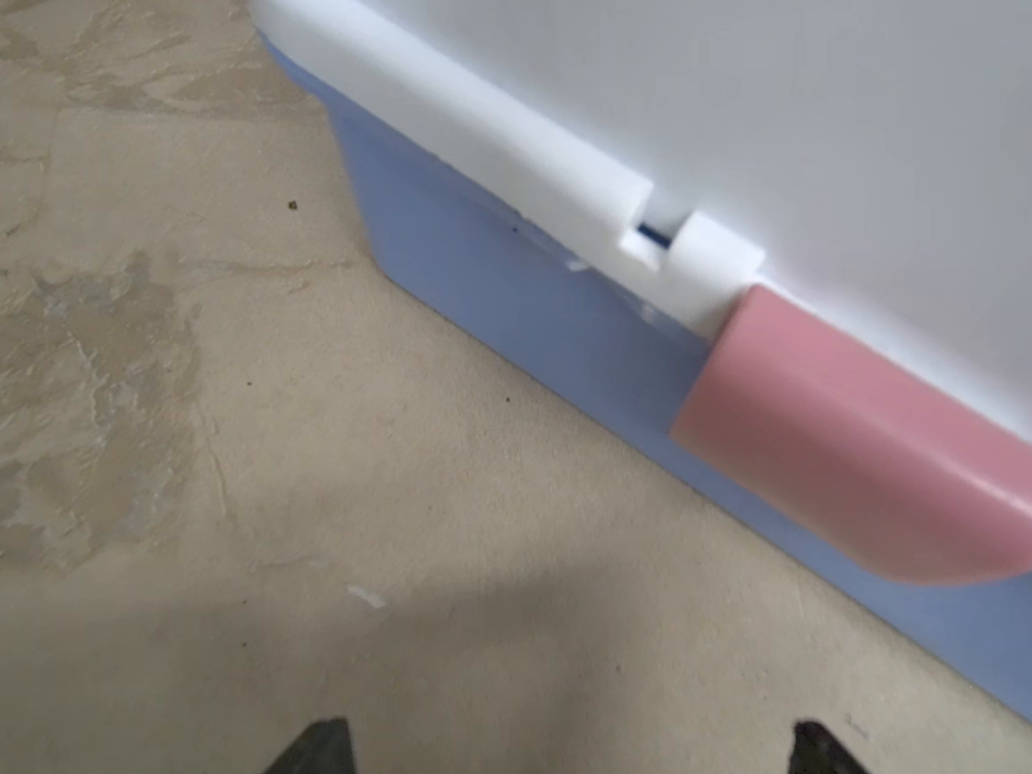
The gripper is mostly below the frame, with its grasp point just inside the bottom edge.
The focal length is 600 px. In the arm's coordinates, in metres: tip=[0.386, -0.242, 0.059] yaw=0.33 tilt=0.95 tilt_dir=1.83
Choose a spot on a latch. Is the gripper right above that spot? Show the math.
Latch: pixel (884, 444)
Going straight down, the gripper lands at: (544, 759)
Offset right in the image ~ 0.038 m
Offset up in the image ~ 0.034 m
Image right, in the arm's axes = (cos(yaw), sin(yaw)) = (cos(0.33), sin(0.33)) = (0.946, 0.324)
Image up, in the arm's axes = (-sin(yaw), cos(yaw)) = (-0.324, 0.946)
Move = offset right * image right + offset up * image up = 0.038 * (0.946, 0.324) + 0.034 * (-0.324, 0.946) = (0.025, 0.044) m
Target = tip + move = (0.386, -0.242) + (0.025, 0.044) = (0.411, -0.198) m
Length of the move = sqrt(0.025**2 + 0.044**2) = 0.051 m
Lined up (within 0.02 m)? 0.051 >= 0.02, so no
